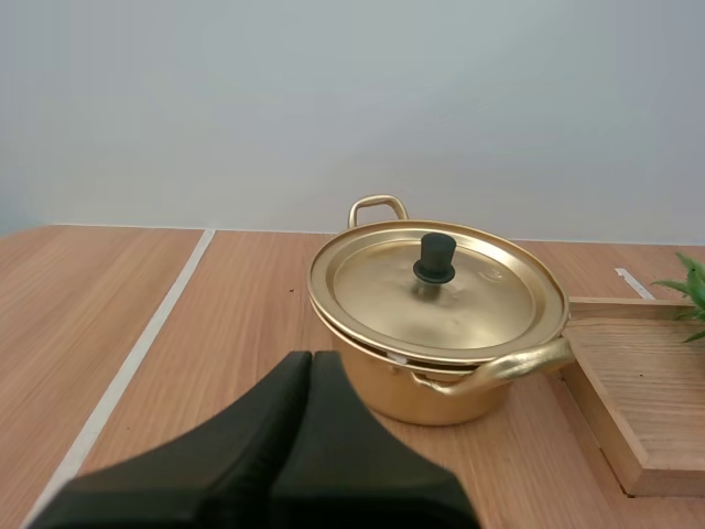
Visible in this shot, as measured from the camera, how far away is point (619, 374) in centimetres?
30.6

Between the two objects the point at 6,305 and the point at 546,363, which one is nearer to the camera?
the point at 546,363

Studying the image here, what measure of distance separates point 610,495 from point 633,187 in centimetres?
35.5

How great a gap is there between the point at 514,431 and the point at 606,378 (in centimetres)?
8.6

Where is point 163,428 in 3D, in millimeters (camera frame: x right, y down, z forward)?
(-121, 102, 262)

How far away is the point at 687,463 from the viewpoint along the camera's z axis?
0.752 ft

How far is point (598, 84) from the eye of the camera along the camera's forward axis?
41.2 centimetres

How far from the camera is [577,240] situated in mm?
504

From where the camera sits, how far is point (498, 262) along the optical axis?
32.1cm

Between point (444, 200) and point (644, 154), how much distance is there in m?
0.215

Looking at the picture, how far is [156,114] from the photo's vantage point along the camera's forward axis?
421mm

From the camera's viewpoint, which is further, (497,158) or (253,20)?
(497,158)

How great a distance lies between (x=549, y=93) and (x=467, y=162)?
0.100 m

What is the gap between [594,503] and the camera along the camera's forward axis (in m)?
0.233

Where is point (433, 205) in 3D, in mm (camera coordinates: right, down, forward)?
(81, -65, 478)

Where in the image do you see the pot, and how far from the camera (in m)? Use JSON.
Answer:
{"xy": [441, 389], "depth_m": 0.225}

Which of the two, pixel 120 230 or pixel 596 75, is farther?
pixel 120 230

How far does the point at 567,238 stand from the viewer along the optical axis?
1.646ft
